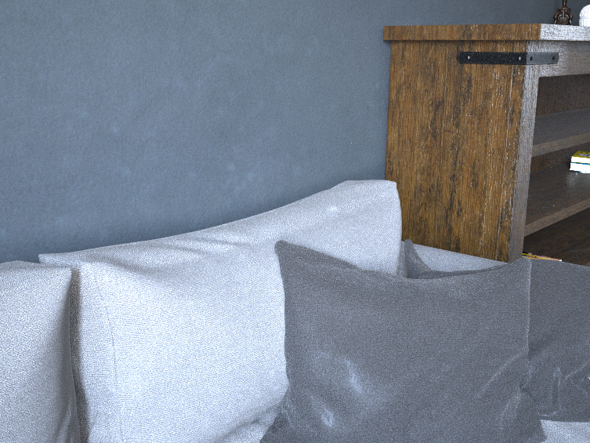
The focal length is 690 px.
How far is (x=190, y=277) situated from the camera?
1155 mm

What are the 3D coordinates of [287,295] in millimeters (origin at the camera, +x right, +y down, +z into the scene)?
(-13, 129, 1226)

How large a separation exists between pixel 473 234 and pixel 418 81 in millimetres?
455

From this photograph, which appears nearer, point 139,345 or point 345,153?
point 139,345

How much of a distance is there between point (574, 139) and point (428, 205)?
559 millimetres

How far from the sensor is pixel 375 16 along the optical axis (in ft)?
6.45

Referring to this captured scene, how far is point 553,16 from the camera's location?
2.89 m

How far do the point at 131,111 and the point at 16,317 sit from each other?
59 centimetres

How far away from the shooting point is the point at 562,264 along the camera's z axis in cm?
149

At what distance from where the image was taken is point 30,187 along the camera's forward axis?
1258 millimetres

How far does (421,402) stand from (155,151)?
74 centimetres

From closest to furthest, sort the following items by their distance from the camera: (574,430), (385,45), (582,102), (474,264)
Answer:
(574,430) < (474,264) < (385,45) < (582,102)

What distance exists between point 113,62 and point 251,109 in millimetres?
406

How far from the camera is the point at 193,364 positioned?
1.12m

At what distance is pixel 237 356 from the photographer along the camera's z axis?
3.81 ft

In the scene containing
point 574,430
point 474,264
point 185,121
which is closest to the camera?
point 574,430

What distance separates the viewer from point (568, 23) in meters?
2.62

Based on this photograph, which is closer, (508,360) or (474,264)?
(508,360)

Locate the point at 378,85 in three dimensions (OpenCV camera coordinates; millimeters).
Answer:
(245, -397, 2039)

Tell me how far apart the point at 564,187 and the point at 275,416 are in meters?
1.68

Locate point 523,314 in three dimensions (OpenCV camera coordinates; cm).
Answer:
(41, 17, 127)

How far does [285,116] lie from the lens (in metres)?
1.75

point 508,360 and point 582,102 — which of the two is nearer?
point 508,360
